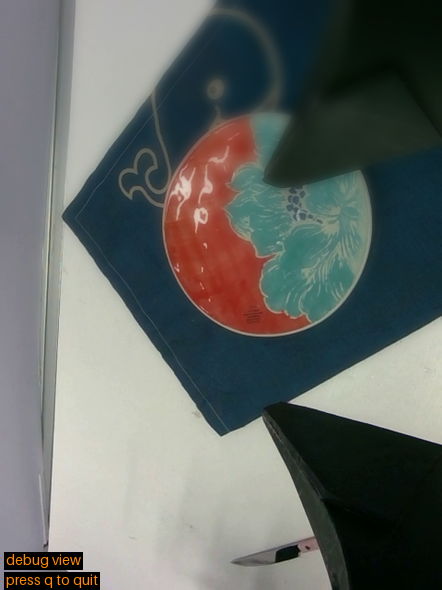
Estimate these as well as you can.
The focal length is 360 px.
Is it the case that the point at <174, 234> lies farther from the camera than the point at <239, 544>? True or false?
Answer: false
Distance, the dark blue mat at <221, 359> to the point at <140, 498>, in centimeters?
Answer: ~29.8 cm
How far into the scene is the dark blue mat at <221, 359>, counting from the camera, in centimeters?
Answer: ~43.4 cm
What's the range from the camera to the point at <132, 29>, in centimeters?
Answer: ~39.5 cm
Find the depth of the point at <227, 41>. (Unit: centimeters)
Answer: ~35.2 cm
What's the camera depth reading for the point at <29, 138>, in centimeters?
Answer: ~46.4 cm
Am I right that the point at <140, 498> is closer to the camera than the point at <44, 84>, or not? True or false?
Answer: false
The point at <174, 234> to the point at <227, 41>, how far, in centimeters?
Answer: ~19.6 cm
